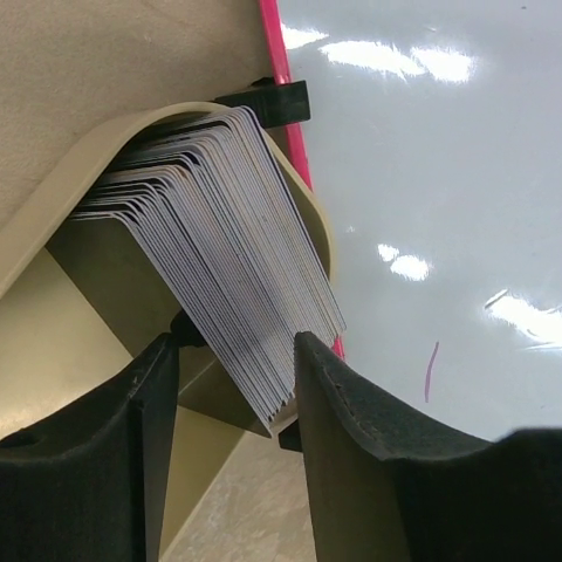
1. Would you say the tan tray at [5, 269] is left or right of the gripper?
Left for the tan tray at [5, 269].
